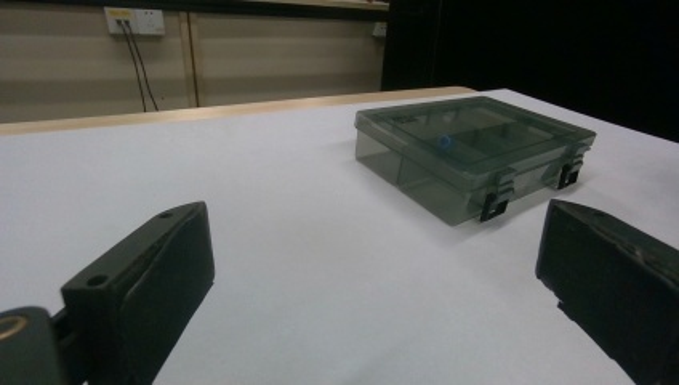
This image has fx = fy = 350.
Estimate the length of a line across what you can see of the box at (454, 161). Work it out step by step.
True size ≈ 19.9 cm
Endpoints: (375, 171), (590, 145)
Size in the image = √((590 - 375)² + (171 - 145)²) = 217 px
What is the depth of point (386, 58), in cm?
147.3
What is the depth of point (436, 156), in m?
0.255
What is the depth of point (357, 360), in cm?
16.1
